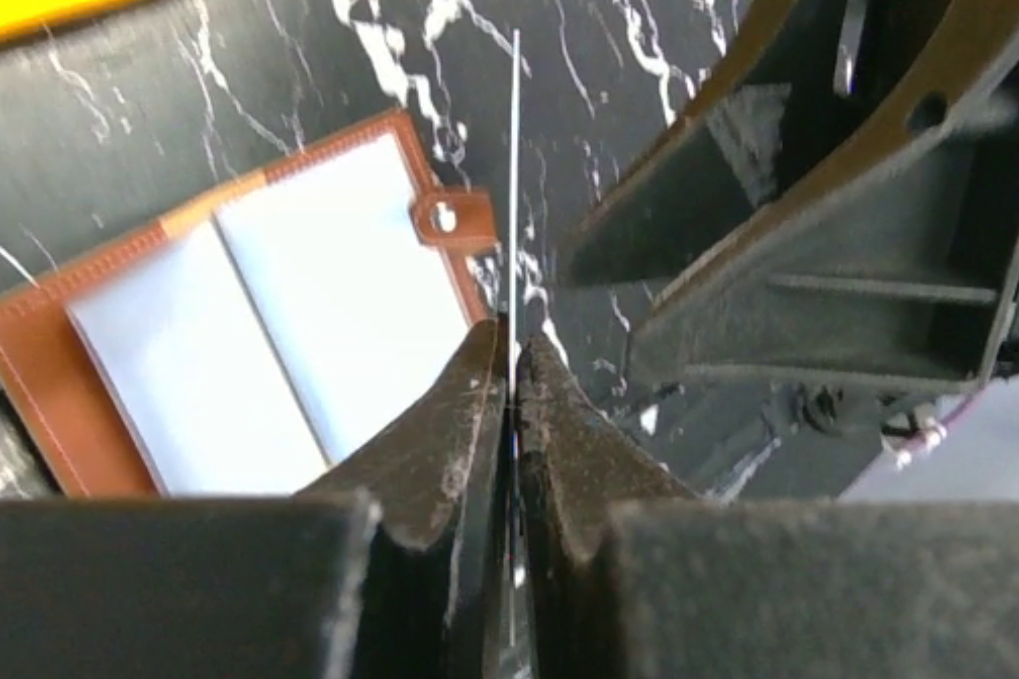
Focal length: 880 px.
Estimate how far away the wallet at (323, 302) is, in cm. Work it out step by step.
True span ≈ 16.4 cm
Endpoints: (37, 447), (492, 217)
Span in the image = √((492 - 37)² + (447 - 217)²) = 510 px
Depth = focal length × true span / span in the image = 880 × 16.4 / 510 = 28.3 cm
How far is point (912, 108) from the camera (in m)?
0.17
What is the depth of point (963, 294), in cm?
18.8
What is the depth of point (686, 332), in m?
0.18
